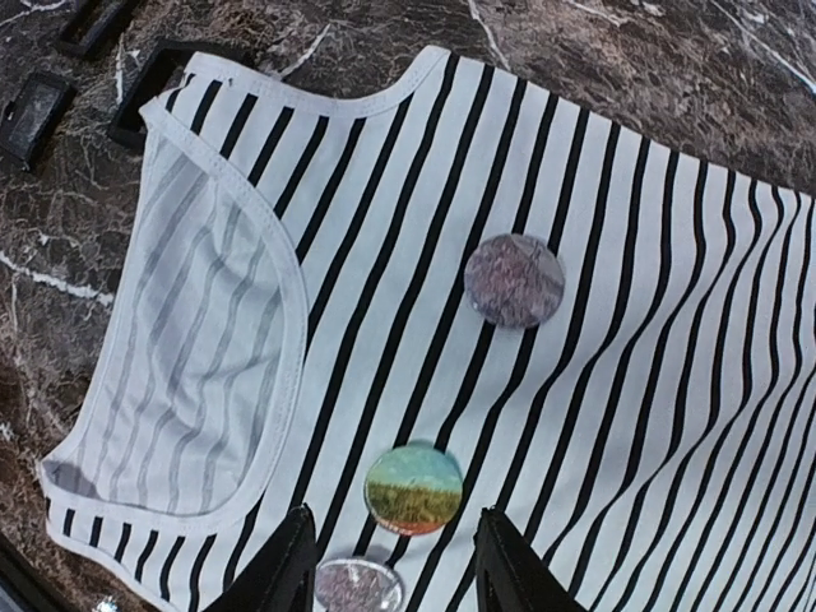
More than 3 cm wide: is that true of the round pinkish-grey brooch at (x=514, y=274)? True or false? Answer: True.
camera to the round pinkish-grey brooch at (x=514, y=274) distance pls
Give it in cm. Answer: Around 18.8 cm.
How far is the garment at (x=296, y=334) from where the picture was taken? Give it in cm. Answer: Around 19.5 cm.
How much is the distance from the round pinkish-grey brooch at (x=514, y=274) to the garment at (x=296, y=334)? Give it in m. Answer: Around 0.101 m.
